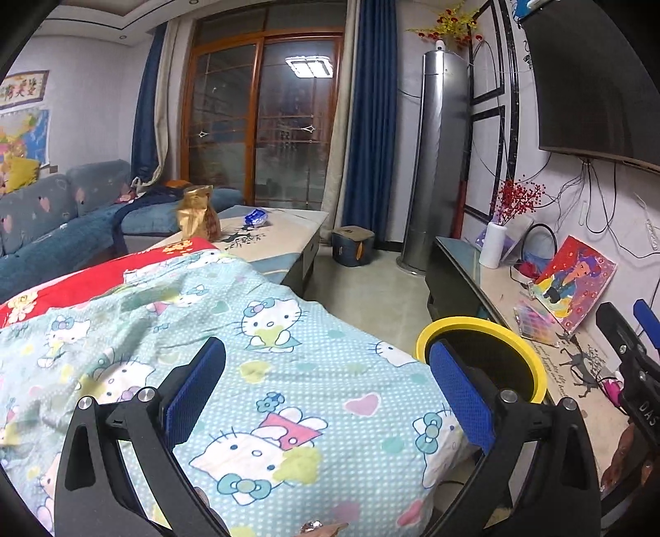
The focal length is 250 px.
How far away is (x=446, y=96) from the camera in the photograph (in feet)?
4.399

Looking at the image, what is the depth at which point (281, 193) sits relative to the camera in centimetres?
243.7

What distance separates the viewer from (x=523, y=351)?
1.232ft

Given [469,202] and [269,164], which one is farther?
[269,164]

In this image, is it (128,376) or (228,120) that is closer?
(128,376)

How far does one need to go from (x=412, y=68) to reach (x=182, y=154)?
2.430 meters

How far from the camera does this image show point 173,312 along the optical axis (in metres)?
0.305

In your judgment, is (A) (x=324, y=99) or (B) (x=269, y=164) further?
(B) (x=269, y=164)

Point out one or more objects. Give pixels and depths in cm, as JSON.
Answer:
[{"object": "blue cartoon-print blanket", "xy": [264, 372], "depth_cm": 25.6}, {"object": "bin", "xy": [483, 331], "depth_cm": 45.4}, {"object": "gold snack bag", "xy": [197, 215], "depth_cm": 93.7}]

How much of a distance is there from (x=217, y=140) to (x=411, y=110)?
6.238 ft

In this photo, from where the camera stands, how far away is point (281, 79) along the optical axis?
1.925m

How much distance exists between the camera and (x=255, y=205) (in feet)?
8.185

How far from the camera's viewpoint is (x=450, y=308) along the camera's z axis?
3.399 ft

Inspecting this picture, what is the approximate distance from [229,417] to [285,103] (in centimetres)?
257.7

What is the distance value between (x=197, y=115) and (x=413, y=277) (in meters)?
2.665

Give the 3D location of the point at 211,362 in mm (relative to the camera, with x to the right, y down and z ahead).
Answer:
(-48, 38, 92)

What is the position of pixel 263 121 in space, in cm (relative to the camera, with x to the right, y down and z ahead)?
(-63.2, -148.3, 212.9)

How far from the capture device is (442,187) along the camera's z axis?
1639 millimetres
